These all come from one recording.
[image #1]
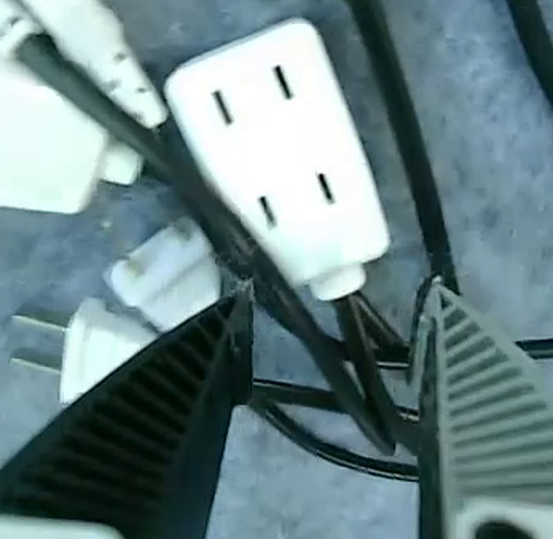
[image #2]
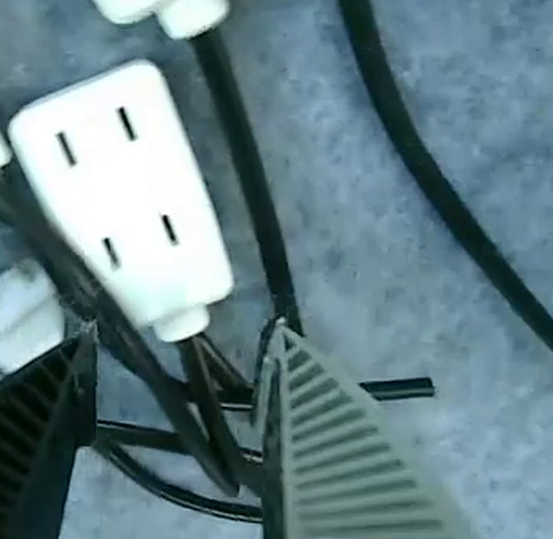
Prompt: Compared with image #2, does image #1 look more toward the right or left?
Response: left

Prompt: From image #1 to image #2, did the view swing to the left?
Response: no

